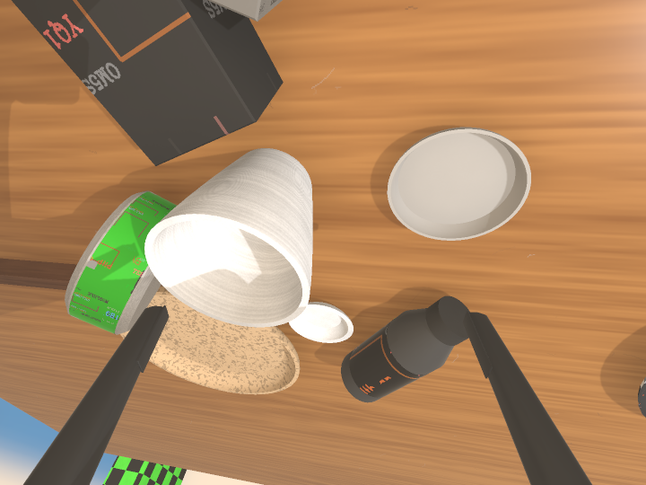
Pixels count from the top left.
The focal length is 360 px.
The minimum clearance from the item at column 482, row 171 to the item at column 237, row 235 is 41 mm.
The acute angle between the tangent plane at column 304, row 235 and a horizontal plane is 80 degrees.
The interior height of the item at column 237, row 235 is 69 mm.
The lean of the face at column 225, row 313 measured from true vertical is 8 degrees.
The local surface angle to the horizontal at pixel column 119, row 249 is 63 degrees.
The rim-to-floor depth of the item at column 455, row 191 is 8 mm.
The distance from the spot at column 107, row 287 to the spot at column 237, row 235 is 72 mm.
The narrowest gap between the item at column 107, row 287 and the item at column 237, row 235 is 14 mm.
